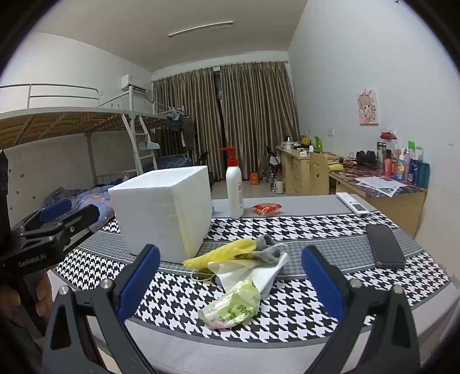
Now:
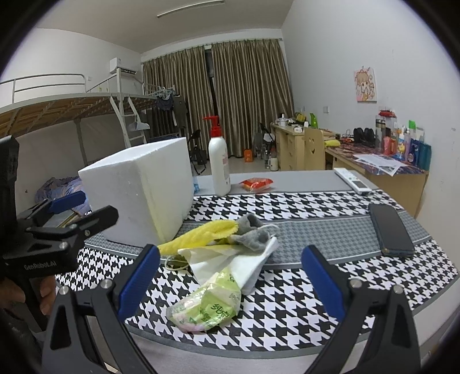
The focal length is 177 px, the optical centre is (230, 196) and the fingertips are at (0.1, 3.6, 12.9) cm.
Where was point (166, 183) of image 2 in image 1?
[193, 207]
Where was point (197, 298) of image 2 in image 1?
[226, 300]
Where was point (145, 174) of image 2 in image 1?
[178, 198]
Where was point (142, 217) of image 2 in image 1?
[172, 235]
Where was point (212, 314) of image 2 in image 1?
[237, 313]
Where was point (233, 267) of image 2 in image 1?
[253, 276]
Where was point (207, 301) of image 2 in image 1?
[234, 303]
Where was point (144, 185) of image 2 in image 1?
[177, 207]
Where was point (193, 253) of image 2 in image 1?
[221, 265]
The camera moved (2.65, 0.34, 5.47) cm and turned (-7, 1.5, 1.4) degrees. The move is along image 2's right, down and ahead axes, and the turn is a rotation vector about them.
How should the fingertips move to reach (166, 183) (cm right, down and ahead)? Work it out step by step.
Same point in image 1: (193, 207)
Lens distortion: too large to triangulate
Depth ≈ 28.5 cm
Right of the camera ≈ -10.7 cm
Down from the camera ≈ -2.1 cm
Offset = (right, down, depth) - fingertips = (-10.7, -2.1, 28.5) - (0.1, 3.6, 12.9) = (-10.8, -5.7, 15.6) cm
Is that point where the fingertips would close? no
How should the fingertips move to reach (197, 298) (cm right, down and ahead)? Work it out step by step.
Same point in image 1: (226, 300)
Lens distortion: too large to triangulate
Depth ≈ 15.9 cm
Right of the camera ≈ -3.3 cm
Down from the camera ≈ 10.5 cm
Offset = (right, down, depth) - fingertips = (-3.3, 10.5, 15.9) - (0.1, 3.6, 12.9) = (-3.4, 6.9, 3.0) cm
Is that point where the fingertips would close? no
